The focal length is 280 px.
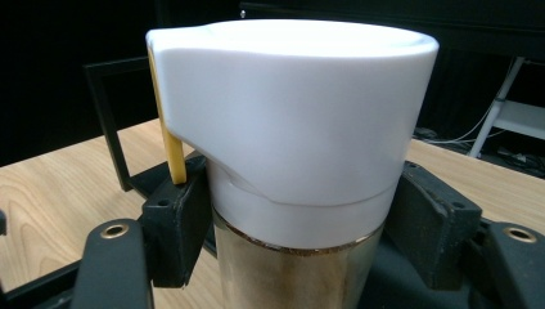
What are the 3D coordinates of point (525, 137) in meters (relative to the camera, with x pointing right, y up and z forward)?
(1.455, 0.108, 1.593)

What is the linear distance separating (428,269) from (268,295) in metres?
0.04

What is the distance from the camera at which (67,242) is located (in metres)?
0.23

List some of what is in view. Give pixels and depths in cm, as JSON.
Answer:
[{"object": "cup", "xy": [292, 148], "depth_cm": 5.3}]

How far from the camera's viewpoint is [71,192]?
291 mm

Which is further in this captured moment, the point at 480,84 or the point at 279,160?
the point at 480,84

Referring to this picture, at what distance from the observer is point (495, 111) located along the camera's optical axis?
4.684ft

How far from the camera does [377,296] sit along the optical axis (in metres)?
0.19

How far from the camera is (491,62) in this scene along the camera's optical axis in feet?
5.14

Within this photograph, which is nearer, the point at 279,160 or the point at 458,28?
the point at 279,160

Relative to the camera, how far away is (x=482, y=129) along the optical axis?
4.903ft

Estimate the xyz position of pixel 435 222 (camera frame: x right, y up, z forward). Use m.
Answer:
(0.040, -0.016, 0.069)

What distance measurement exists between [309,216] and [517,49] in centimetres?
22.0

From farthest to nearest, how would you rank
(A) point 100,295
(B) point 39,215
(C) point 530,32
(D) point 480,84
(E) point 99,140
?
(D) point 480,84
(E) point 99,140
(B) point 39,215
(C) point 530,32
(A) point 100,295

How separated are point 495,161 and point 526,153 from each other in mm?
216

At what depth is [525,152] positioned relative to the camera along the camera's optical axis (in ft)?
5.32

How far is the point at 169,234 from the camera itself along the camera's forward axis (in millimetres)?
67
